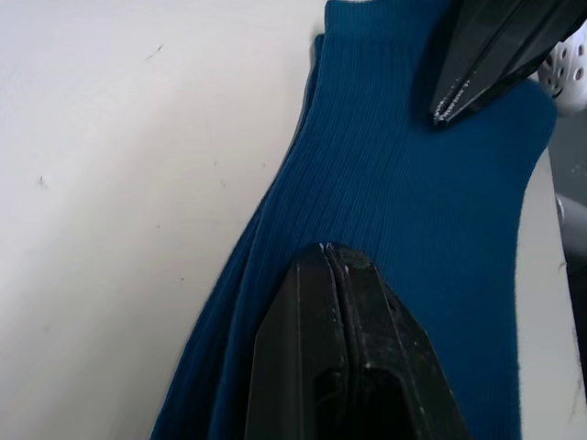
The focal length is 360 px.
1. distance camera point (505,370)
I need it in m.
0.094 metres or so.
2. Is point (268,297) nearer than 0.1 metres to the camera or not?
yep
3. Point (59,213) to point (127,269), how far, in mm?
My estimate is 24 millimetres.
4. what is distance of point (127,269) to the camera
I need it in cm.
8.9 centimetres, roughly.
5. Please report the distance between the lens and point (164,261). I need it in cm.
Estimated at 9.1 centimetres.
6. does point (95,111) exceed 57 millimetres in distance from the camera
yep
